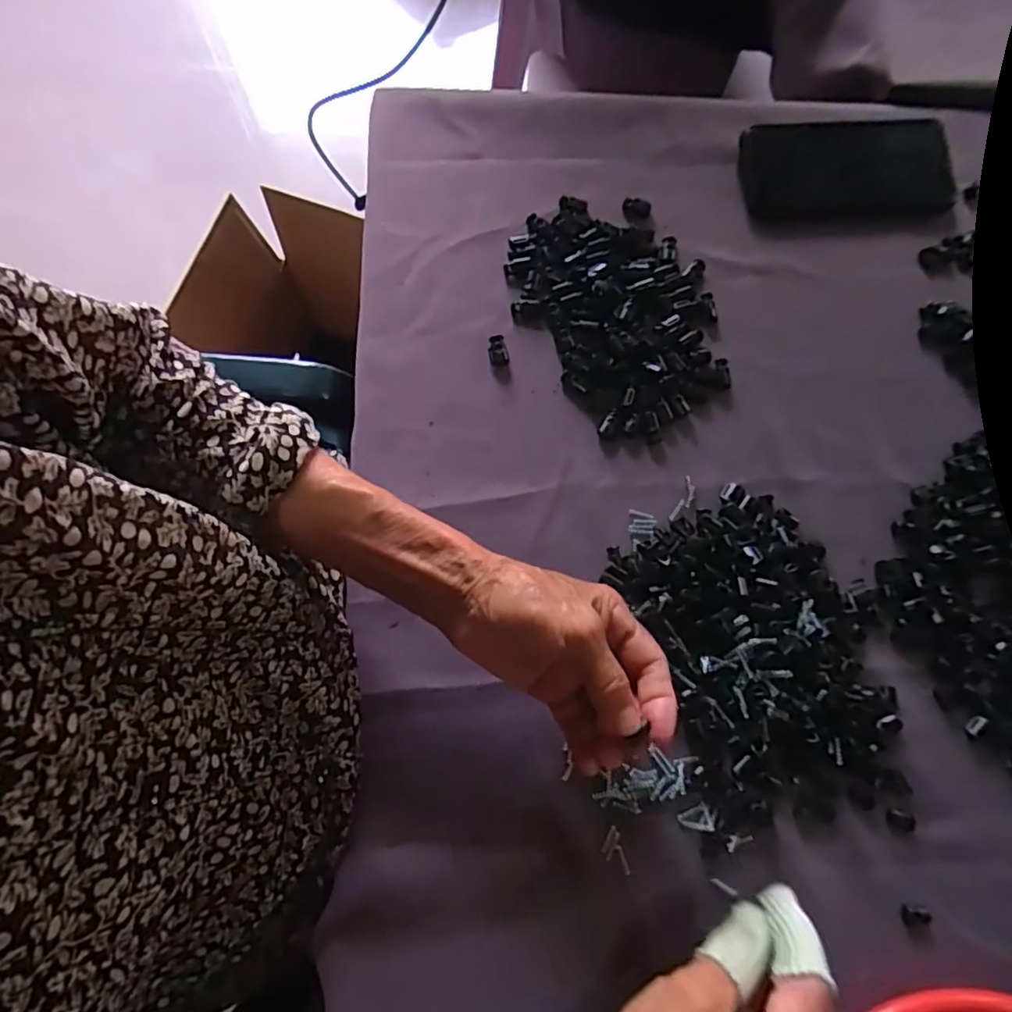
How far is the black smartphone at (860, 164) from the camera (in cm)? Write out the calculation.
Opposite edges: (737, 175), (952, 167)
True size parallel to the image plane ≈ 16.5 cm
Apparent size = √((952 − 737)² + (175 − 167)²) = 215 px
Focal length ≈ 600 px
Distance = focal length × true size ÷ apparent size = 600 × 16.5 ÷ 215 = 46.0 cm
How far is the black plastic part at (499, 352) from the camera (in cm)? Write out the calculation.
Opposite edges: (494, 335), (502, 369)
True size parallel to the image plane ≈ 2.4 cm
Apparent size = √((502 − 494)² + (369 − 335)²) = 35 px
Distance = focal length × true size ÷ apparent size = 600 × 2.4 ÷ 35 = 41.1 cm
